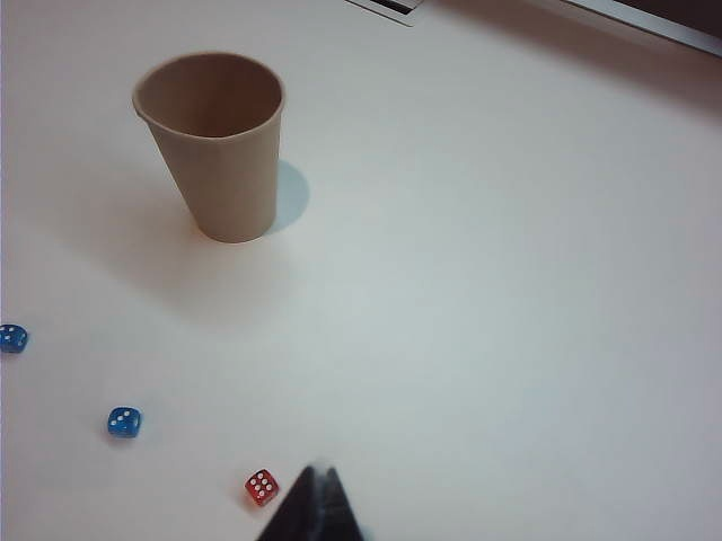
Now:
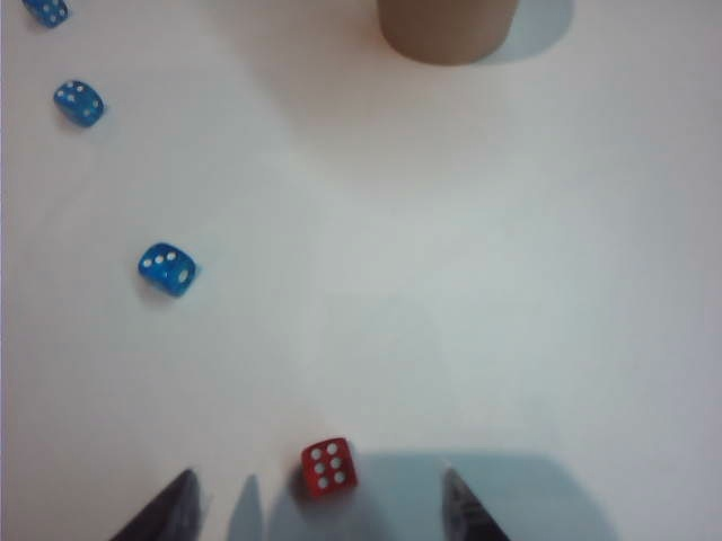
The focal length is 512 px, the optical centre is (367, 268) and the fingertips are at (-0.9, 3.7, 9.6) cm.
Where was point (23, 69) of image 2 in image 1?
out of view
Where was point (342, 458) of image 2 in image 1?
[267, 478]
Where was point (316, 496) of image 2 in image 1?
[259, 502]
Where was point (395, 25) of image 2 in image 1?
[209, 226]
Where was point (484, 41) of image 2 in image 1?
[264, 218]
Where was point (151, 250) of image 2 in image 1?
[113, 414]
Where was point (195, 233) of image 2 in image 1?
[131, 392]
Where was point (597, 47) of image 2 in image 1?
[329, 205]
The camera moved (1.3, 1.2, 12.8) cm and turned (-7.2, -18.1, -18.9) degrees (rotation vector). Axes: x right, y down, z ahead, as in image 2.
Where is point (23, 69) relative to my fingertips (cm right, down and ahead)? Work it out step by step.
Match in image 1: out of view, so can't triangulate
Depth by eye: about 20.4 cm
Right of the camera = (x - centre x) * depth / focal length = (23 - 367) * 20.4 / 512 = -13.7 cm
Down from the camera = (y - centre y) * depth / focal length = (69 - 268) * 20.4 / 512 = -7.9 cm
Offset = (right, down, depth) - fingertips = (-13.7, -7.9, 20.4) - (-0.9, 3.7, 9.6) = (-12.8, -11.6, 10.8) cm
Would closing now pinch that exact spot? no
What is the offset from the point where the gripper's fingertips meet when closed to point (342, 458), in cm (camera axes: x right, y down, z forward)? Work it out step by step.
Match in image 1: (267, 478)
Lens distortion: small
With the camera's turn undone = (267, 478) rotated by (7.2, 18.1, 18.9) degrees = (380, 387)
Parallax in y = 387 - 458 = -71 px
Pixels from centre = 387 - 268 = 119 px
Depth = (focal length * move down - pixels from centre * move ahead) / parallax = (512 * 1.2 - 119 * 12.8) / (-71) = (614.4 - 1523.2) / (-71) = -908.8 / (-71) = 12.8 cm
Right of the camera = (x - centre x) * depth / focal length = (342 - 367) * 12.8 / 512 = -0.6 cm
Down from the camera = (y - centre y) * depth / focal length = (458 - 268) * 12.8 / 512 = 4.8 cm
Offset = (right, down, depth) - fingertips = (-0.6, 4.8, 12.8) - (-0.9, 3.7, 9.6) = (0.3, 1.1, 3.2) cm
Would closing now pinch that exact spot? no
